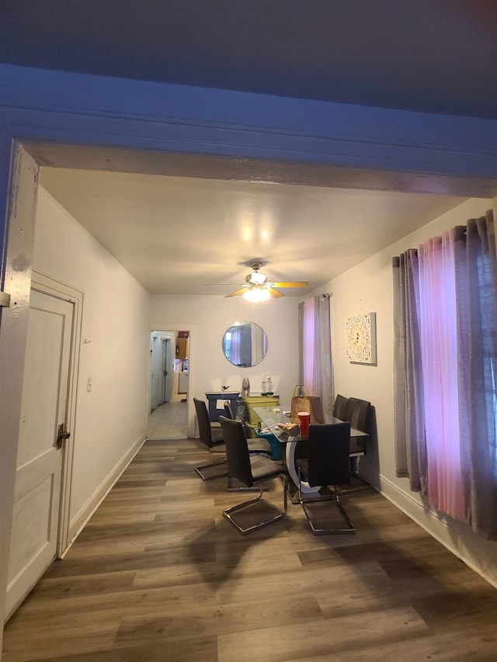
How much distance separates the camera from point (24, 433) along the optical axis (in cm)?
165

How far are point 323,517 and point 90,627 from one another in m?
1.84

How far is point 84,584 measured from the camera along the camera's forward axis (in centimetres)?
175

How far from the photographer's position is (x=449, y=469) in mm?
1938

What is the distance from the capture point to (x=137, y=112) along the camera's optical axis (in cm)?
86

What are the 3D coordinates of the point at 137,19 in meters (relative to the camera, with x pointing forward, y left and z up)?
(0.74, 0.30, 0.84)

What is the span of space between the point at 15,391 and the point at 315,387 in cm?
389

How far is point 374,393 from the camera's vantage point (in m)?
3.02

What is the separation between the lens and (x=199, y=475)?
3.33 metres

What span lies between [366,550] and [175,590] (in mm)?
1390

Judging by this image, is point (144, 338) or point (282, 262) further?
point (144, 338)

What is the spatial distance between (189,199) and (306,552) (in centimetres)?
268

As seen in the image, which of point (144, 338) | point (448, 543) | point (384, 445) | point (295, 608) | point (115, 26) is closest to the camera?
point (115, 26)

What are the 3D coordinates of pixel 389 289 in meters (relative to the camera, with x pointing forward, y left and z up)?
(2.79, -1.44, 0.43)

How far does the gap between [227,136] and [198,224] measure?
139 centimetres

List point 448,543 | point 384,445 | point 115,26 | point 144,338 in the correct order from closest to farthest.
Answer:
point 115,26 < point 448,543 < point 384,445 < point 144,338

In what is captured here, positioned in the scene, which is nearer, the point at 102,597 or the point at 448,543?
the point at 102,597

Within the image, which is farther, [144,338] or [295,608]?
[144,338]

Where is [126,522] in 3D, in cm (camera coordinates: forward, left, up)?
(240, 106, -168)

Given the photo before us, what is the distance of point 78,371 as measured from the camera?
89.3 inches

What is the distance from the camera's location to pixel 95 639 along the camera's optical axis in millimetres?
1421

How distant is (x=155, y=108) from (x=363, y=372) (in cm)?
314

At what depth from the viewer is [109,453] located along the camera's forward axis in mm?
3035
